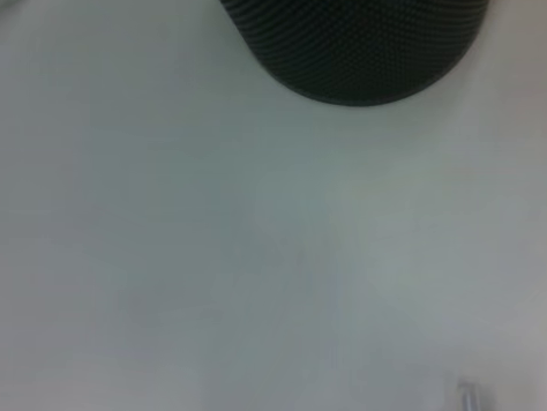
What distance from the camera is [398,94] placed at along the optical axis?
0.196 m

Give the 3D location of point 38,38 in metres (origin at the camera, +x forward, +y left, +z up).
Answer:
(0.227, 0.075, 0.053)

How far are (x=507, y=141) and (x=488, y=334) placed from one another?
0.176ft

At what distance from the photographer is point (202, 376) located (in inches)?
7.95

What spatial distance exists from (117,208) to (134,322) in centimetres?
3.4

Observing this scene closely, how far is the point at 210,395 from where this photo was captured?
201 mm

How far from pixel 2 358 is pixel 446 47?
6.14 inches

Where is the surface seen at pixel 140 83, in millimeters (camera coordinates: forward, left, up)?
(218, 41, 38)

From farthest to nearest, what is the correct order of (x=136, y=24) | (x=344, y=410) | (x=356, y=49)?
(x=136, y=24)
(x=344, y=410)
(x=356, y=49)

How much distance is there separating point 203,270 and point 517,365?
9.1 centimetres

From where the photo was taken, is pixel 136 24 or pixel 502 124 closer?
pixel 502 124

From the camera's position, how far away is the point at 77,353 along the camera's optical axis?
0.690 ft

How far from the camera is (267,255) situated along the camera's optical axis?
203 millimetres

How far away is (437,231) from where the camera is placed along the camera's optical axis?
19.4 cm

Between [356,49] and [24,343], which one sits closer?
[356,49]

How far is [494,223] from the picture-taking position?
19.2 centimetres

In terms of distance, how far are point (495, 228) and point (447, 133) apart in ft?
0.098

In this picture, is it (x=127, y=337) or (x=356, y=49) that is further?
(x=127, y=337)

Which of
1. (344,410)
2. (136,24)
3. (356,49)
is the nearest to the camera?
(356,49)

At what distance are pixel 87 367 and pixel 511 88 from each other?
0.481ft

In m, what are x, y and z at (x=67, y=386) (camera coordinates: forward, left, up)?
(0.210, 0.060, -0.052)

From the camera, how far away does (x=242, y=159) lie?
8.19 inches

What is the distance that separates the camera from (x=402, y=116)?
0.201 metres
